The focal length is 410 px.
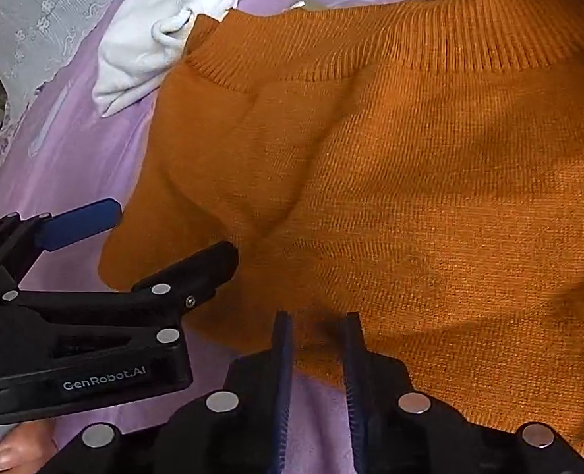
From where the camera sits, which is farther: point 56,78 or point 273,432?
point 56,78

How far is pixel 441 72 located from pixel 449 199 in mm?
61

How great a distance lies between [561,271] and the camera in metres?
0.104

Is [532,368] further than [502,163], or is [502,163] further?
[502,163]

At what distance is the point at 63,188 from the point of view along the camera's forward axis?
40.0 centimetres

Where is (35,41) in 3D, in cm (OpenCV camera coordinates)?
(-63.1, -46.4, 75.6)

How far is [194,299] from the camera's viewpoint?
152 millimetres

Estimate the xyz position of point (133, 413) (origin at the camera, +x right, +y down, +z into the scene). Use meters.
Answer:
(-0.093, 0.103, 0.208)

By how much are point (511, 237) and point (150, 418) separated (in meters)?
0.197

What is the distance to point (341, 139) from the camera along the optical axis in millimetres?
160

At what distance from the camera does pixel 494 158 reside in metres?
0.125

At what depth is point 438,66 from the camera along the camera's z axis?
152 millimetres

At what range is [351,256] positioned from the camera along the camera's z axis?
14.0 cm

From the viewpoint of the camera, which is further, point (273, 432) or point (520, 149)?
point (520, 149)

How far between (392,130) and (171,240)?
13.1 centimetres

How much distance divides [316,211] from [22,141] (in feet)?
2.680

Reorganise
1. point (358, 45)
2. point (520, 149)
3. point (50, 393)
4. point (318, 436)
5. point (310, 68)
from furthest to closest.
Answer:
point (310, 68) > point (358, 45) > point (318, 436) > point (520, 149) > point (50, 393)

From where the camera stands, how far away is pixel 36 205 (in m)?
0.454

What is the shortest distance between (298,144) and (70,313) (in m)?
0.123

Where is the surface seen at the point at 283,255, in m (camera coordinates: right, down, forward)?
(-0.003, 0.007, 0.158)

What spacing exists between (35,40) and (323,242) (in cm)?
99.7

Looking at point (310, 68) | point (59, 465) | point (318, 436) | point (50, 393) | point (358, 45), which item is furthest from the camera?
point (310, 68)

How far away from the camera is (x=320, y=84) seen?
19.0 centimetres
